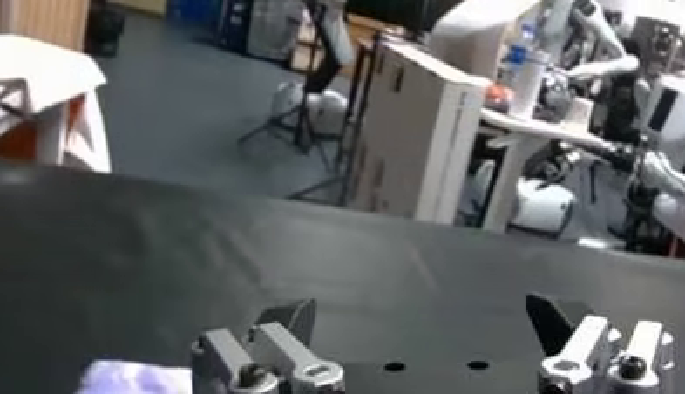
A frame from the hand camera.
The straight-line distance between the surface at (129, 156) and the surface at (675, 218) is 2.44 m.
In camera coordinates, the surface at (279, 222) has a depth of 0.60 m.
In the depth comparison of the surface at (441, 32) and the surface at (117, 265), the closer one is the surface at (117, 265).
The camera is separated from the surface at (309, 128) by 3.61 m.
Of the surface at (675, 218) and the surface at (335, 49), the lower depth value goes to the surface at (675, 218).
